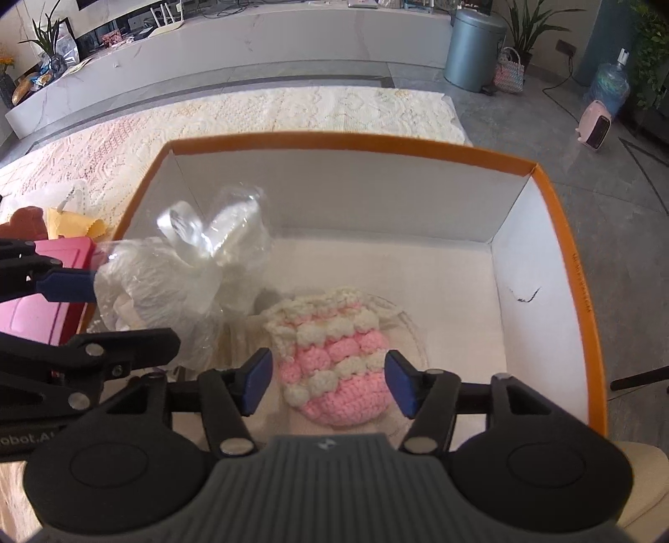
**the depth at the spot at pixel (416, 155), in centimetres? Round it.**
Around 20 centimetres

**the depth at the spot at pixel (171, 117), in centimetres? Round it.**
Around 41 centimetres

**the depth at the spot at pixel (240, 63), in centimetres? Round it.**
Around 128 centimetres

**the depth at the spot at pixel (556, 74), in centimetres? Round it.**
Around 124 centimetres

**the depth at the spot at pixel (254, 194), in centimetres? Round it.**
Around 24 centimetres

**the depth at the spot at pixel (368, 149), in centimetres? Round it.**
Around 20 centimetres

